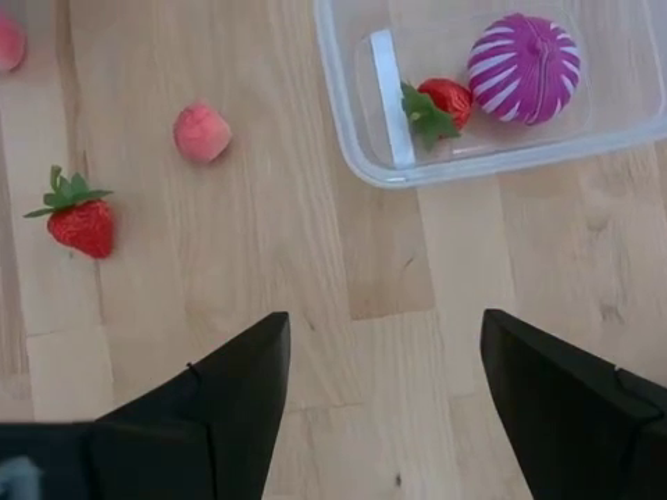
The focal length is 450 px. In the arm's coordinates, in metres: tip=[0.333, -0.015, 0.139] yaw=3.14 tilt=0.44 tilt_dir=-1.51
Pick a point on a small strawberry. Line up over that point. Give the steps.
Small strawberry: at (439, 102)
Spot straight below the gripper: (367, 304)
Gap right in the picture ≈ 0.037 m
Gap up in the picture ≈ 0.106 m
Picture right, in the arm's axes = (cos(yaw), sin(yaw)) = (cos(3.14), sin(3.14)) = (-1.000, 0.002)
Picture up, in the arm's axes = (-sin(yaw), cos(yaw)) = (-0.002, -1.000)
Move = gap right × picture right + gap up × picture up = 0.037 × (-1.000, 0.002) + 0.106 × (-0.002, -1.000) = (-0.037, -0.106) m
Goal = tip + move = (0.333, -0.015) + (-0.037, -0.106) = (0.296, -0.121) m
Distance to move = √((-0.037)² + (-0.106)²) = 0.112 m
Lined up before the move (within 0.02 m)? 0.112 ≥ 0.02, so no
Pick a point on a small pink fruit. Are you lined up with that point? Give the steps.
Small pink fruit: at (203, 135)
Spot straight below the gripper: (367, 304)
Gap right in the picture ≈ -0.087 m
Gap up in the picture ≈ 0.091 m
Picture right, in the arm's axes = (cos(yaw), sin(yaw)) = (cos(3.14), sin(3.14)) = (-1.000, 0.002)
Picture up, in the arm's axes = (-sin(yaw), cos(yaw)) = (-0.002, -1.000)
Move = gap right × picture right + gap up × picture up = -0.087 × (-1.000, 0.002) + 0.091 × (-0.002, -1.000) = (0.087, -0.091) m
Goal = tip + move = (0.333, -0.015) + (0.087, -0.091) = (0.420, -0.106) m
Distance to move = √(0.087² + (-0.091)²) = 0.126 m
Lined up (within 0.02 m)? 0.126 ≥ 0.02, so no
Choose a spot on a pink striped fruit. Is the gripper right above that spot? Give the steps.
Pink striped fruit: at (524, 68)
Spot straight below the gripper: (367, 304)
Gap right in the picture ≈ 0.076 m
Gap up in the picture ≈ 0.116 m
Picture right, in the arm's axes = (cos(yaw), sin(yaw)) = (cos(3.14), sin(3.14)) = (-1.000, 0.002)
Picture up, in the arm's axes = (-sin(yaw), cos(yaw)) = (-0.002, -1.000)
Move = gap right × picture right + gap up × picture up = 0.076 × (-1.000, 0.002) + 0.116 × (-0.002, -1.000) = (-0.076, -0.116) m
Goal = tip + move = (0.333, -0.015) + (-0.076, -0.116) = (0.257, -0.131) m
Distance to move = √((-0.076)² + (-0.116)²) = 0.139 m
Lined up (within 0.02 m)? 0.139 ≥ 0.02, so no
